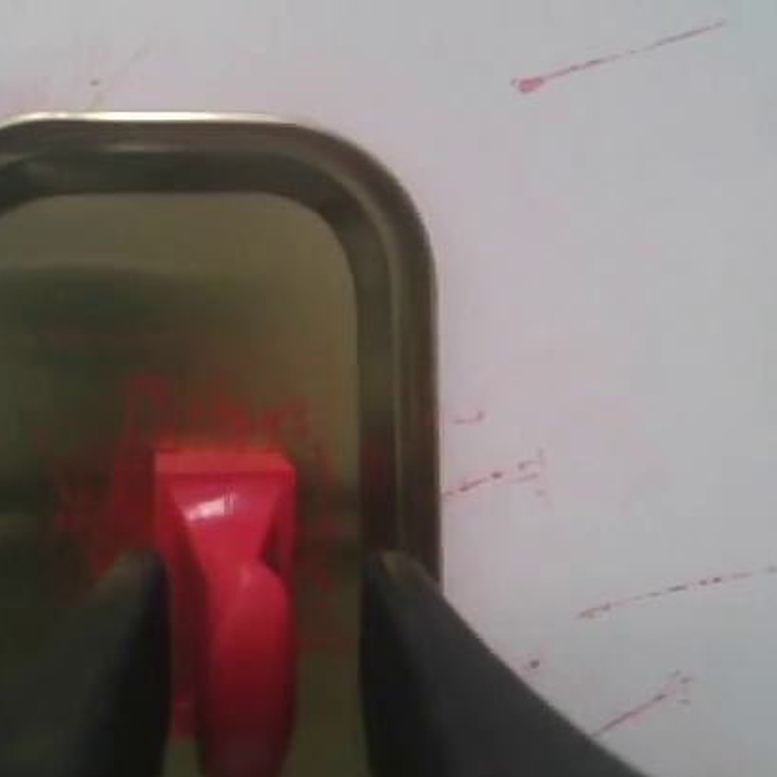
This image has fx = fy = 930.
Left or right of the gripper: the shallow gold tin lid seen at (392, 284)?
right
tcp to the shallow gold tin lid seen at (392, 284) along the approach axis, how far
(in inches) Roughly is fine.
2
